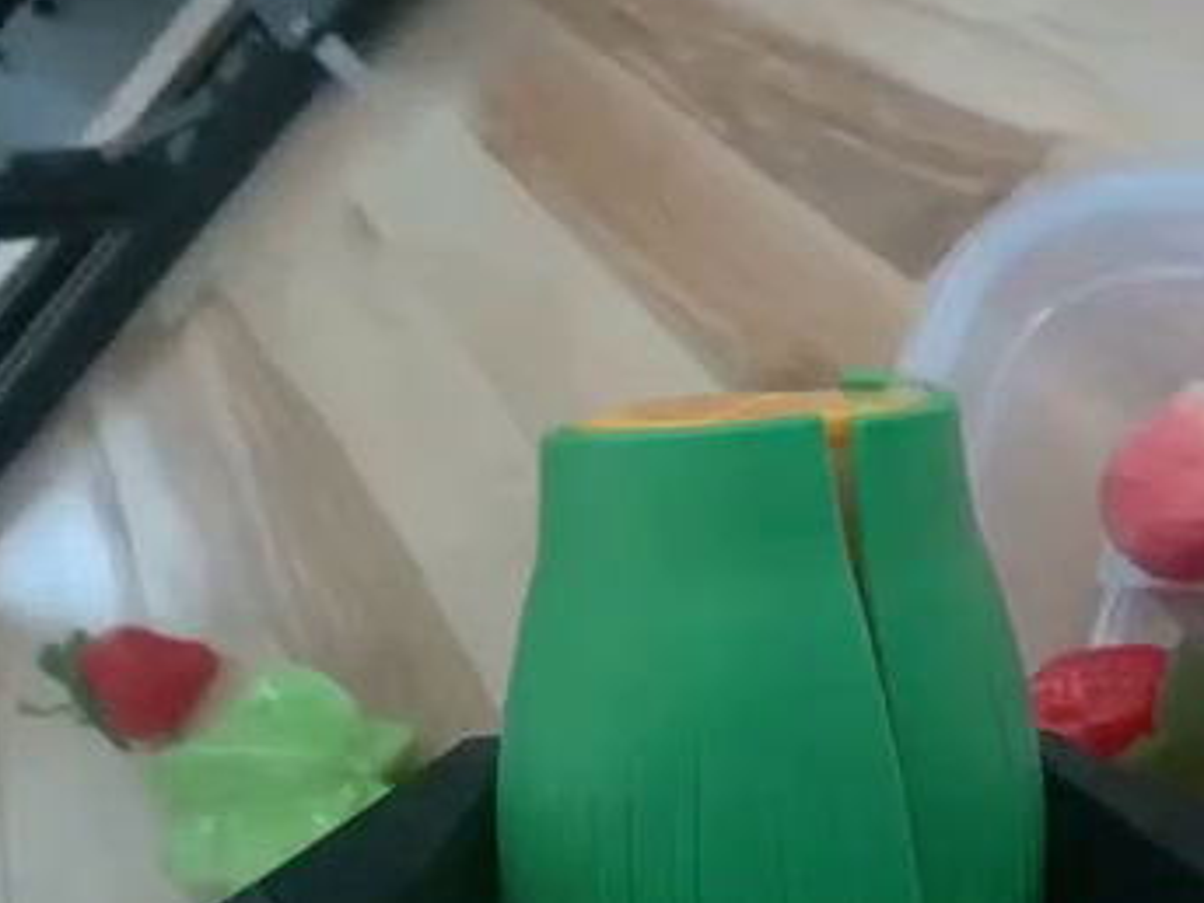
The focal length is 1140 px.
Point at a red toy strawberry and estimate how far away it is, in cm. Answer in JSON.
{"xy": [138, 677], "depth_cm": 30.9}
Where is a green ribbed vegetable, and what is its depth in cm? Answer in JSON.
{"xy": [768, 754], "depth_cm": 7.4}
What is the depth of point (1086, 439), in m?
0.20
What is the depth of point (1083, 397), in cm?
18.7
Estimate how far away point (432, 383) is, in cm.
32.2
